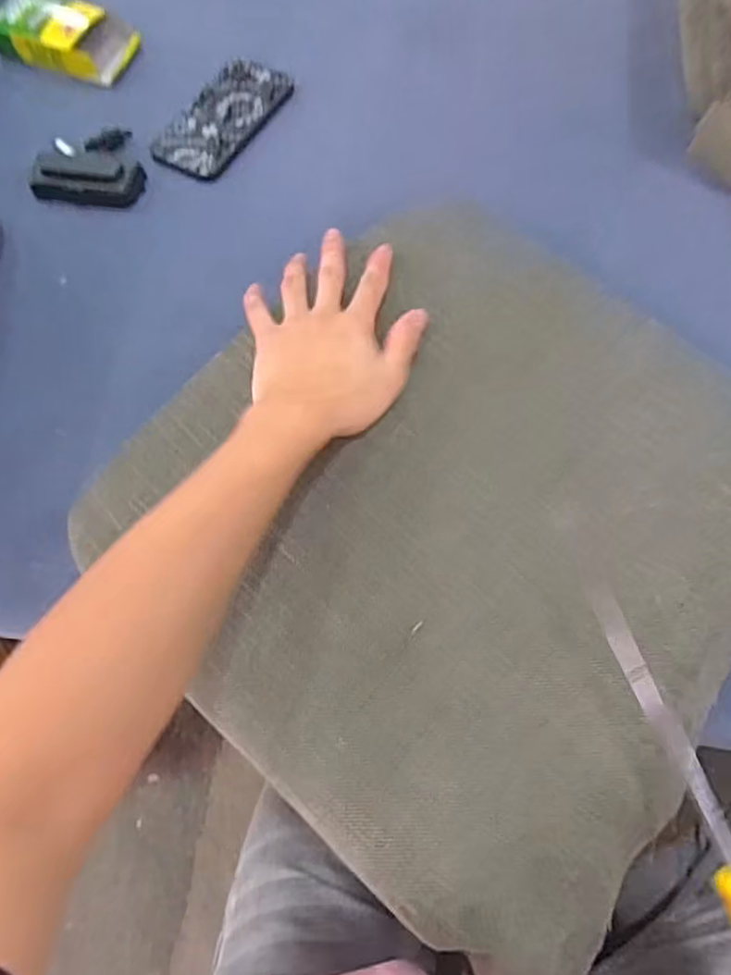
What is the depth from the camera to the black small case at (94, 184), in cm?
65.4
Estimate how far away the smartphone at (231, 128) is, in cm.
68.7
